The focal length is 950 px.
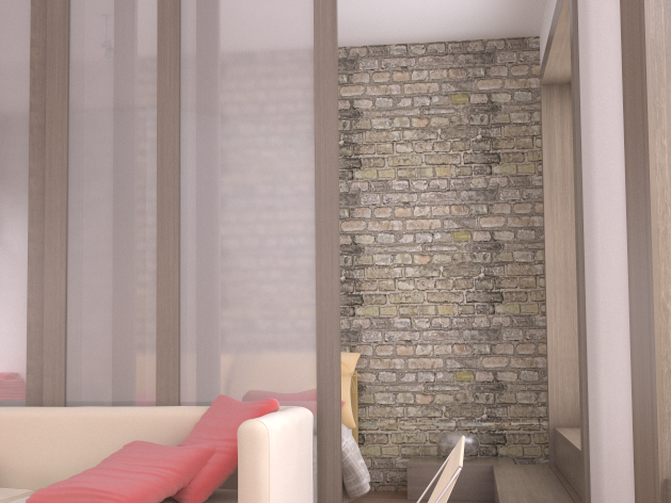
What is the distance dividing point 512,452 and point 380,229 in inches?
72.5

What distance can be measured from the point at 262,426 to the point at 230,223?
1357 millimetres

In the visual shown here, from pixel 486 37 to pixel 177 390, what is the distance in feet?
13.0

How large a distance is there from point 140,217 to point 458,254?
3.10 m

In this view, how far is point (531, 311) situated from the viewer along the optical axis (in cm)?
665

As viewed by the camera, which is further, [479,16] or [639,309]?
[479,16]

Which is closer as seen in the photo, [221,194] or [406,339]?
[221,194]

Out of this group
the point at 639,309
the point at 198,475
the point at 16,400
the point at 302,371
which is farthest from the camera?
the point at 16,400

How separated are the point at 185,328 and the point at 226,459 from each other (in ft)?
3.03

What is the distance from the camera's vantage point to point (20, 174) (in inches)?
172

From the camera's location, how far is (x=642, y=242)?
142 inches

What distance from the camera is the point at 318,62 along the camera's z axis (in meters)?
4.11

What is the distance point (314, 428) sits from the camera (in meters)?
3.95

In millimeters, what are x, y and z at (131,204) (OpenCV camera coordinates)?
(-904, -209, 4227)

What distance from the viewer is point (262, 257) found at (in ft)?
13.3

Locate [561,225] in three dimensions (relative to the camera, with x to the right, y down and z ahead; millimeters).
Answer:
(1496, -172, 6251)

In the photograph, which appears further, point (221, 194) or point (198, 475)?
point (221, 194)

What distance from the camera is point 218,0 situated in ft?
13.9

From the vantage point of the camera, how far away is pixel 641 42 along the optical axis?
3682 millimetres

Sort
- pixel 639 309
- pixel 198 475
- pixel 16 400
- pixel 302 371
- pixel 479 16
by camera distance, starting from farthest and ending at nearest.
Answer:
pixel 479 16 → pixel 16 400 → pixel 302 371 → pixel 639 309 → pixel 198 475

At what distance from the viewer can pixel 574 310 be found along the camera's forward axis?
6.18 metres

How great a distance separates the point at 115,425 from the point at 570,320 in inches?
134

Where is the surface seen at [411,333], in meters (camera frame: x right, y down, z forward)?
(0.54, 0.59, 6.75)
